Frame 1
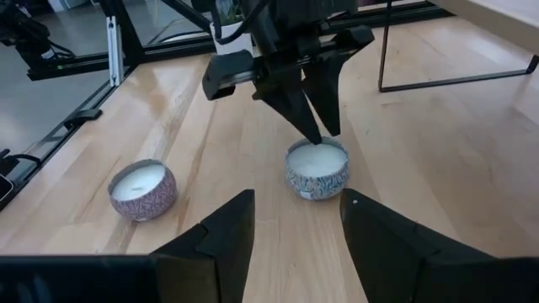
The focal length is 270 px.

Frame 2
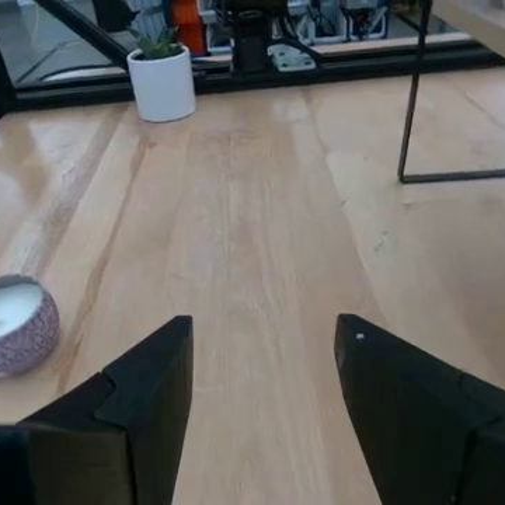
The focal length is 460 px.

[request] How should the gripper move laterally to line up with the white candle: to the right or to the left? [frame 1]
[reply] Left.
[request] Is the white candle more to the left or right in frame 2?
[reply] Left.
